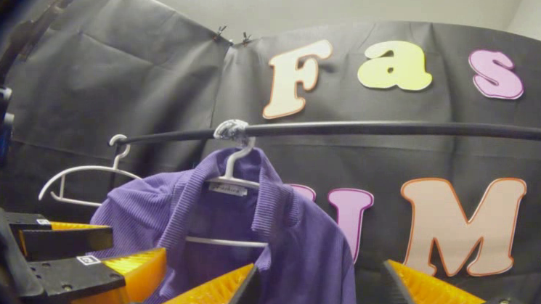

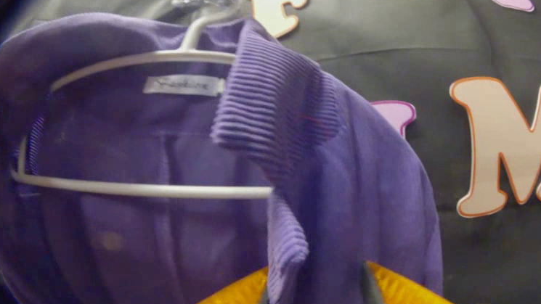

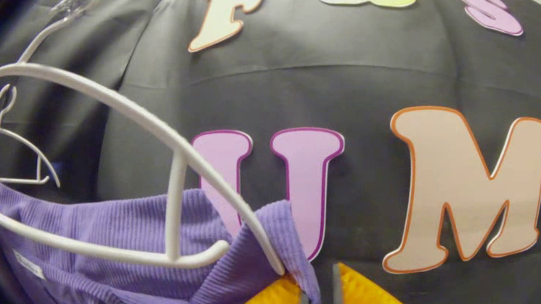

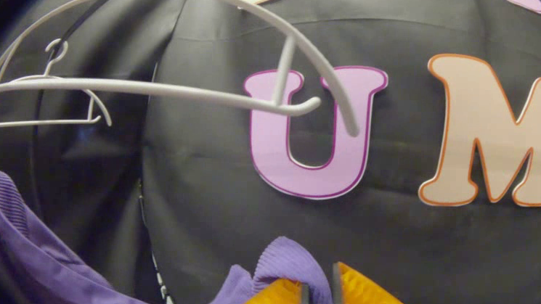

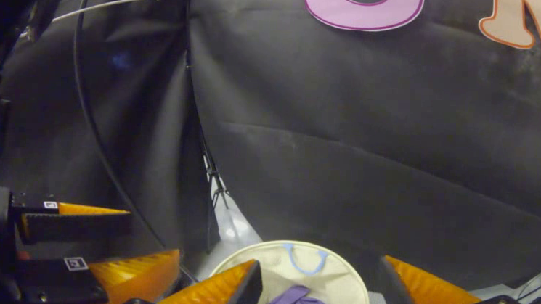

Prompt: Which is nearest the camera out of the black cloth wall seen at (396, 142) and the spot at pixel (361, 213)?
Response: The black cloth wall seen at (396, 142).

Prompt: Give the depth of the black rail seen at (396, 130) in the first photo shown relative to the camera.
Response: 23.2 cm.

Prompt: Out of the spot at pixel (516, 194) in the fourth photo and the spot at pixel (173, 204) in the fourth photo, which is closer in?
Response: The spot at pixel (516, 194) in the fourth photo.

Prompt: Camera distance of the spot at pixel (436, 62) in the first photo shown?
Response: 57.6 cm.

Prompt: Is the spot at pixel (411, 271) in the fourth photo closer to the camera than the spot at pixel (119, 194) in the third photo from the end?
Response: Yes.

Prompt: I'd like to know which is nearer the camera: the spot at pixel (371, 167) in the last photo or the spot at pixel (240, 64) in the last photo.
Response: The spot at pixel (371, 167) in the last photo.

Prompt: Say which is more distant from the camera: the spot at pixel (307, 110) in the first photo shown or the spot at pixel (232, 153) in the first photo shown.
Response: The spot at pixel (307, 110) in the first photo shown.

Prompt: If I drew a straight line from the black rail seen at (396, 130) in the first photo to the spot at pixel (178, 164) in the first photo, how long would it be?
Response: 72.4 cm.

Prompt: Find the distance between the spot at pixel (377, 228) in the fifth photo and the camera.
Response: 50.4 cm.

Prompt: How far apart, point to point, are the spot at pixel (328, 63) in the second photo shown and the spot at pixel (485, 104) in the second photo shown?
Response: 35.3 cm.

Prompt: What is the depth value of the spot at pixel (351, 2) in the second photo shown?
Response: 47.3 cm.

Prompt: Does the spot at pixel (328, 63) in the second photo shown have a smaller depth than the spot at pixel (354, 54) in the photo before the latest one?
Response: No.

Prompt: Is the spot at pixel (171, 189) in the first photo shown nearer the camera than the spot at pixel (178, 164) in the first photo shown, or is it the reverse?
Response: The spot at pixel (171, 189) in the first photo shown.

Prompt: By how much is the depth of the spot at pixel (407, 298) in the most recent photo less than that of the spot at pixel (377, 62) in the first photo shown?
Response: 61.3 cm.

